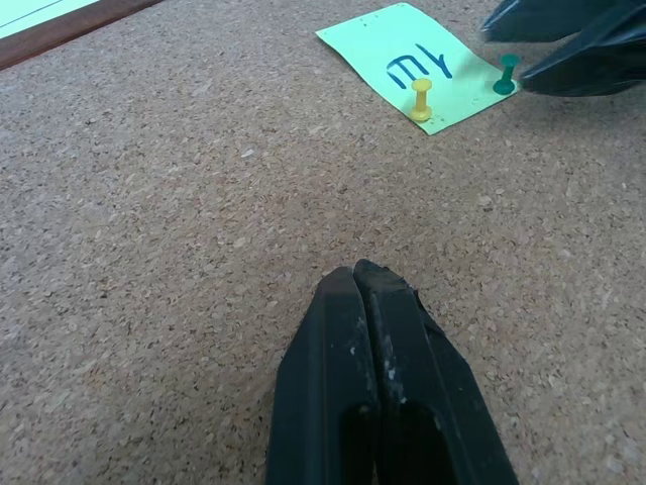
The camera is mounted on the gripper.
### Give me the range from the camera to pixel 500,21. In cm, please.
14.2 centimeters or so.

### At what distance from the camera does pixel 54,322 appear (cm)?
The depth is 10.0 centimeters.

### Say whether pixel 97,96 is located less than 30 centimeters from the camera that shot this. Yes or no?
Yes.

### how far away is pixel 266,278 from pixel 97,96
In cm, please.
Close to 10.5 centimeters.

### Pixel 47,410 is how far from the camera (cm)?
Roughly 8.8 centimeters from the viewpoint.

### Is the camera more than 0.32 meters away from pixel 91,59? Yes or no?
No.

